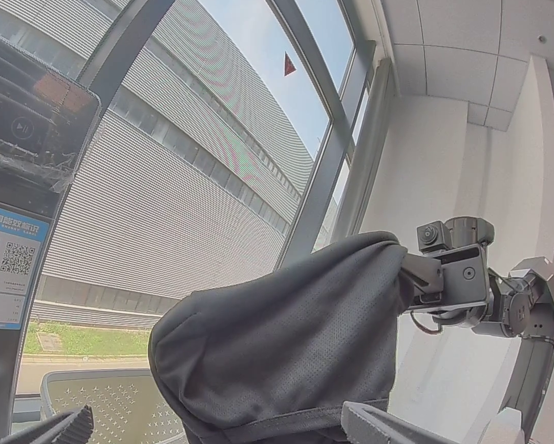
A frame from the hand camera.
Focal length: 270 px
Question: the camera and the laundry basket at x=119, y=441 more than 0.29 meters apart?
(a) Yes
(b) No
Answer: a

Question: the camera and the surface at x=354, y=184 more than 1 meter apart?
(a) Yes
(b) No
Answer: a

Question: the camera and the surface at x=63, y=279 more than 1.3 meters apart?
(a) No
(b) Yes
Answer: a

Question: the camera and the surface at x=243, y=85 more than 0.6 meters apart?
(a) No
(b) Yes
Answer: b

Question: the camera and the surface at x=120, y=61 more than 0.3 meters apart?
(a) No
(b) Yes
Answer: b

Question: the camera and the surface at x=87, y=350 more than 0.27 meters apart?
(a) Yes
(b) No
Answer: a

